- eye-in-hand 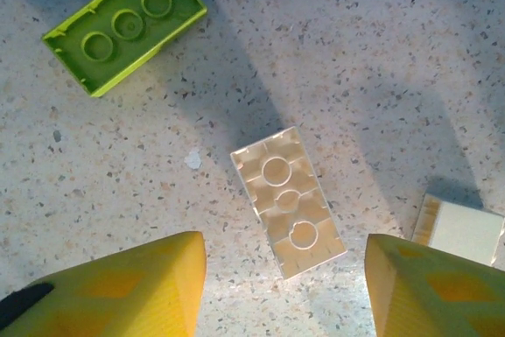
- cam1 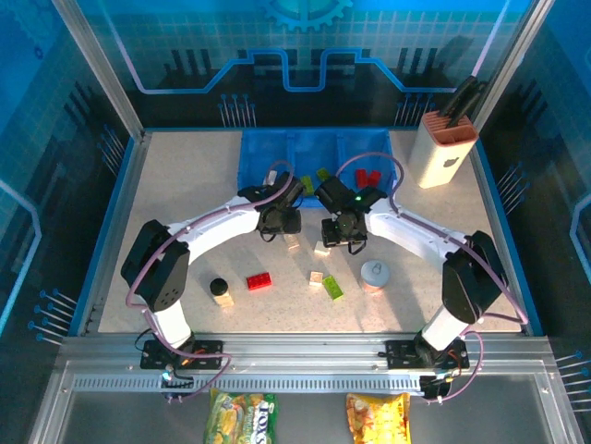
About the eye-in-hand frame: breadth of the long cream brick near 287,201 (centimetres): 3.1
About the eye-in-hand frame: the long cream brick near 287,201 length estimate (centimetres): 6.3
